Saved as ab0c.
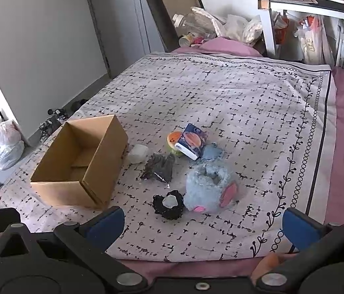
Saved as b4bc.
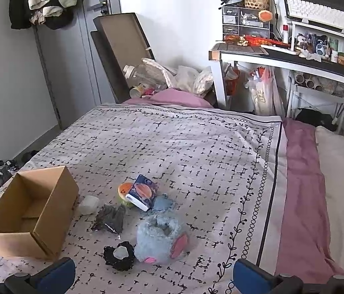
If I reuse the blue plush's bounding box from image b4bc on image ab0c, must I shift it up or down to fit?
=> up
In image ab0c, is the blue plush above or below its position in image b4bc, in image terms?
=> above
